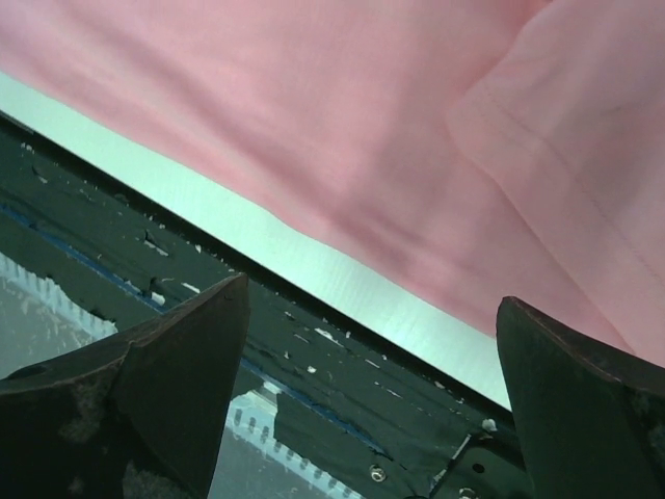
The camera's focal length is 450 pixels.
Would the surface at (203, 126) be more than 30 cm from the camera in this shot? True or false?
false
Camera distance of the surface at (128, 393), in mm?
Looks like 83 mm.
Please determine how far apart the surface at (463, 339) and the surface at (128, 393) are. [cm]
About 15.7 cm apart.
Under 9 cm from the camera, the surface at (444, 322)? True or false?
false
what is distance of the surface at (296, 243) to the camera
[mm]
It's about 231 mm away.
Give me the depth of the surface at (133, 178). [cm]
Somewhere near 27.0 cm.
